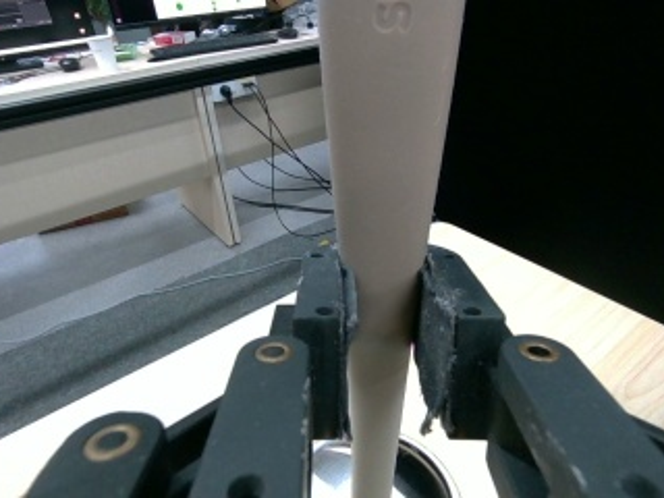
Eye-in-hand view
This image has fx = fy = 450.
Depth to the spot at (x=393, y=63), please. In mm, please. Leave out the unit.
68
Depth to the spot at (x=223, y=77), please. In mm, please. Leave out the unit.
1139
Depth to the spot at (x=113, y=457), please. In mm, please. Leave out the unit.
56
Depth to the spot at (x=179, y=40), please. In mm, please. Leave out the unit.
1814
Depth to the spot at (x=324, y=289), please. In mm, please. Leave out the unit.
88
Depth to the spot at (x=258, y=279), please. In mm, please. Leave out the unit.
1805
